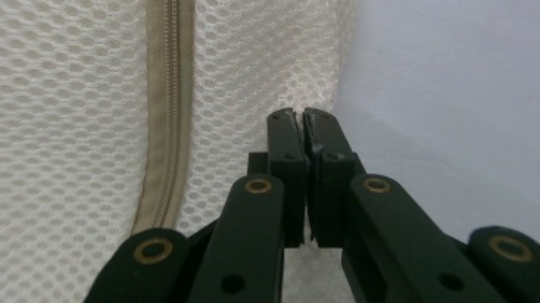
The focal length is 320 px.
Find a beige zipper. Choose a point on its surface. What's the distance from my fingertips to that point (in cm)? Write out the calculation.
Where the fingertips would meet: pixel (305, 144), depth ~ 11.2 cm
Beige zipper: pixel (164, 83), depth ~ 11.9 cm
Ahead = object depth - fingertip depth = 11.9 - 11.2 = 0.7 cm
Right of the fingertips ~ -5.2 cm
Down from the fingertips ~ -2.3 cm
Total distance = sqrt(ahead**2 + right**2 + down**2) = sqrt(0.7**2 + (-5.2)**2 + (-2.3)**2) = 5.7 cm
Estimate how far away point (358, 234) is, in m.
0.07
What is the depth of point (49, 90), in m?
0.11
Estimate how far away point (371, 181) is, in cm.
7.4
